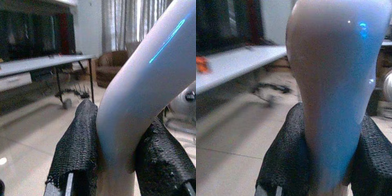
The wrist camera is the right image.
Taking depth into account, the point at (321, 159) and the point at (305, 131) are 1 cm apart.
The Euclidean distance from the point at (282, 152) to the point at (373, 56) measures 5 cm.
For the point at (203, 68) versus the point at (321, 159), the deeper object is the point at (203, 68).
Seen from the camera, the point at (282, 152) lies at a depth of 7 cm.
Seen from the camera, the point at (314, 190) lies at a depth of 7 cm.
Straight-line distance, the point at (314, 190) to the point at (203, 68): 112 cm.
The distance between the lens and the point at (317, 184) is 7 cm.
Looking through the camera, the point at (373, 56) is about 6 cm away.
